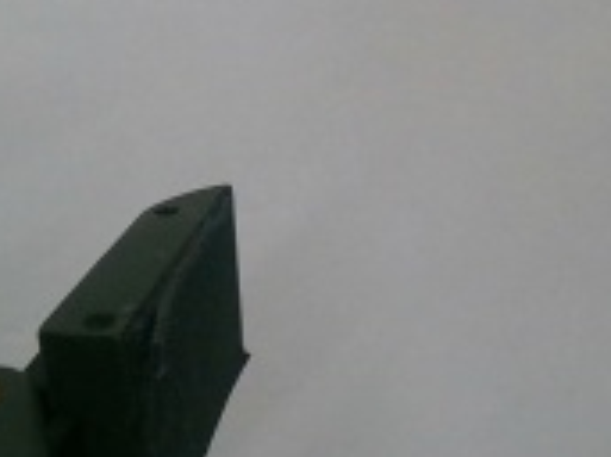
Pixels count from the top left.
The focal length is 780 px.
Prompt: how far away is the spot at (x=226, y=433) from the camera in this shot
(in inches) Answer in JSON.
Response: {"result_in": 6.8}

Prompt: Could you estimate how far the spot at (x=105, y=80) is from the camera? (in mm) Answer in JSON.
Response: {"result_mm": 220}

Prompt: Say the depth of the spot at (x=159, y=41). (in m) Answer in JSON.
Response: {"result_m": 0.233}

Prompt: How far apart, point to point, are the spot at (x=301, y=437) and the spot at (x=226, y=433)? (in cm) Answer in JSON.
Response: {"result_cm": 1.7}

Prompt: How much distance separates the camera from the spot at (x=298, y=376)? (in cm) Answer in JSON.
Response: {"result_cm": 18.3}

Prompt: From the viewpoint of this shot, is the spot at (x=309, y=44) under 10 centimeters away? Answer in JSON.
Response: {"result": false}

